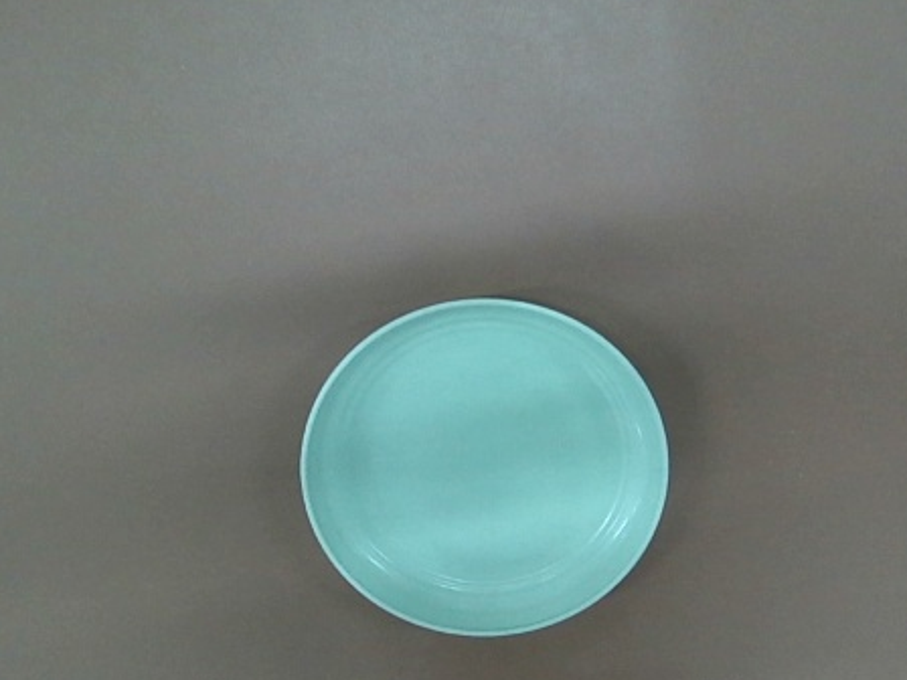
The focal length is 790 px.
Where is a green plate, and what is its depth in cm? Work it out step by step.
Position in the image: (486, 454)
Edge pixels: (300, 467), (667, 467)
Apparent span = 667 − 300 = 367 px
Real span ≈ 19.7 cm
Depth = focal length × real span ÷ apparent span = 790 × 19.7 ÷ 367 = 42.4 cm
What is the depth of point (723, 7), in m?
0.380
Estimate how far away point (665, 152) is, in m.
0.400
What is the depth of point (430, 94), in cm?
38.6
